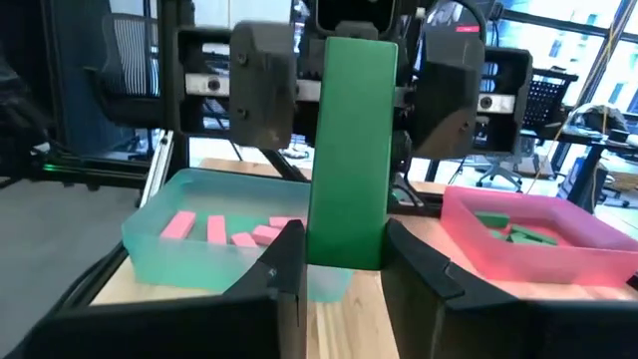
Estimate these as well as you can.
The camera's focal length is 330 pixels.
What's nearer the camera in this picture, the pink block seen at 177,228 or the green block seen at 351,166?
The green block.
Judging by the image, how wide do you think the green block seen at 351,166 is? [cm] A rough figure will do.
2 cm.
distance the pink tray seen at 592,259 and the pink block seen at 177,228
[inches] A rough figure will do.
22 in.
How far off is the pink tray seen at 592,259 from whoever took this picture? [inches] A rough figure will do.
18 in.
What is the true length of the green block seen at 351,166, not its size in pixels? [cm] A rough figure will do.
7 cm.
